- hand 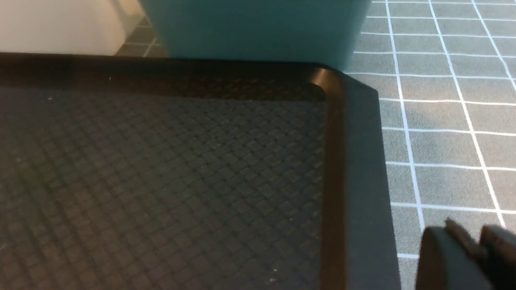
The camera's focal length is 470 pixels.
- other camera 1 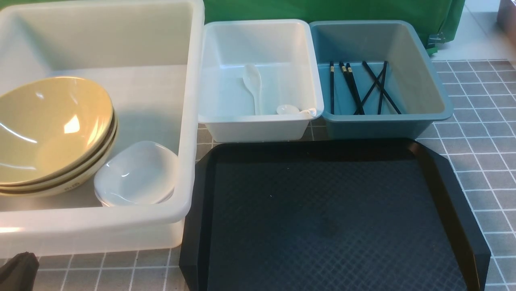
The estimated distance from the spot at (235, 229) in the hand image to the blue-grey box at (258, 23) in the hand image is 17.9 cm.
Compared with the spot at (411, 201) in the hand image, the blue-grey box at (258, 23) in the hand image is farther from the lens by 7.2 cm.
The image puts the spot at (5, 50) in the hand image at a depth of 46.0 cm.
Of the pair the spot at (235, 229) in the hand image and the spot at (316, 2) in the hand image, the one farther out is the spot at (316, 2) in the hand image.
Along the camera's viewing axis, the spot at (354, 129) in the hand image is 32.3 cm out.
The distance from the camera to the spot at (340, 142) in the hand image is 32.2 cm.
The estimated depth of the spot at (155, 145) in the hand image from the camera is 36.3 cm.
